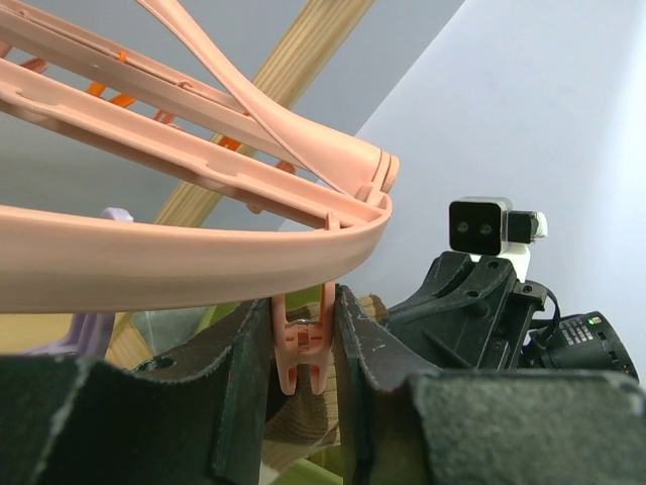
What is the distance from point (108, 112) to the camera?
0.13m

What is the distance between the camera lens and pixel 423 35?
0.76 m

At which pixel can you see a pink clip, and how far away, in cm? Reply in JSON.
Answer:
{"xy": [301, 354], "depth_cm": 13.5}

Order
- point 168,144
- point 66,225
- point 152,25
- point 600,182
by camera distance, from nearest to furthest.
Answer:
point 66,225
point 168,144
point 152,25
point 600,182

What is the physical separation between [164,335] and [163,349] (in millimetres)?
25

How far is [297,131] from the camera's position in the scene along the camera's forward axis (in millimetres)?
175

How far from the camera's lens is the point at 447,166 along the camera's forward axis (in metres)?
0.78

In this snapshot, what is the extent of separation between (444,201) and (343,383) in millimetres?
729

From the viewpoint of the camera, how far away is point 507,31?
28.31 inches

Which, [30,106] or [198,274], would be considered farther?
[30,106]

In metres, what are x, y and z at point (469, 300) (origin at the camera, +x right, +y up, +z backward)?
(0.089, -0.033, -0.235)

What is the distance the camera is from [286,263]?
0.331 feet

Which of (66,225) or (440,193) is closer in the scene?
(66,225)

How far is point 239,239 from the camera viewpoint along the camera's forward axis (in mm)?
89

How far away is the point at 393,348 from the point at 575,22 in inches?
31.96

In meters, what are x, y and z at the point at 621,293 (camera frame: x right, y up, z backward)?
(0.480, -0.077, -0.625)

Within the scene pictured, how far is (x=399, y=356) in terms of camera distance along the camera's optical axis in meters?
0.08

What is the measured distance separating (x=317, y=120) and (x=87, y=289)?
73.7 centimetres
